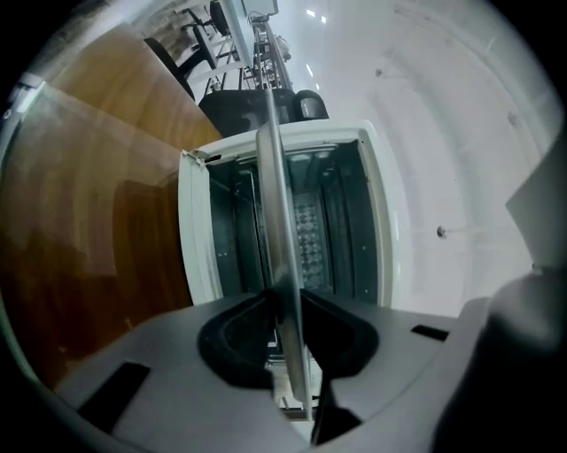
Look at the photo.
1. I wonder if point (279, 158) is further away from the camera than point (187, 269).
Nope.
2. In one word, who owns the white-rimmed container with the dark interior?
Unknown
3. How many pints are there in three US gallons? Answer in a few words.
24 US pints
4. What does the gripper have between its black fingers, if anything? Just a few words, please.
A long, thin metallic object
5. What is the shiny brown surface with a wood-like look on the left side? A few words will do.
A glossy wooden surface
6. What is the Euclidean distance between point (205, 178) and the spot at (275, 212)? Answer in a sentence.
A straight line from point (205, 178) to the spot at (275, 212) would be 14.8cm long.
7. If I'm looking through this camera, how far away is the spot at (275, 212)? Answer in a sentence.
The range from the camera to the spot at (275, 212) is 8.1cm.
